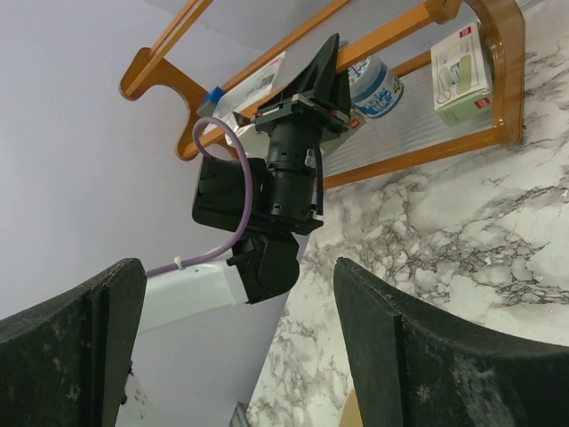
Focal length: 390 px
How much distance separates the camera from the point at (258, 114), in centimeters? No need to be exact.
45 centimeters
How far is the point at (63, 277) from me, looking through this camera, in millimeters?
729 millimeters
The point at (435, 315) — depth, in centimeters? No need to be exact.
9 centimeters
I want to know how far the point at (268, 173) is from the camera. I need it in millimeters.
411 millimeters
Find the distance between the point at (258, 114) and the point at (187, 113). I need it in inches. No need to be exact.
16 inches
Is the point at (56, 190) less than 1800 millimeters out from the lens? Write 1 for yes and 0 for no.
1
